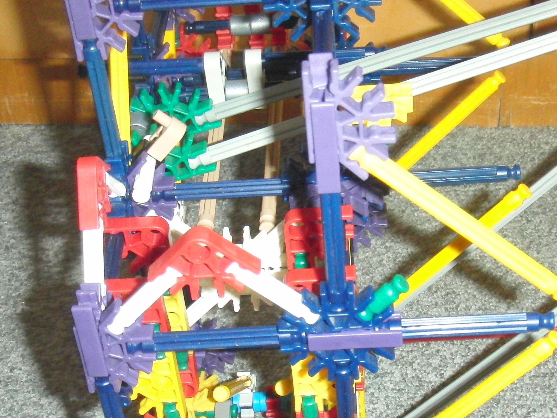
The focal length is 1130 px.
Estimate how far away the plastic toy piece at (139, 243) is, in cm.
39.4
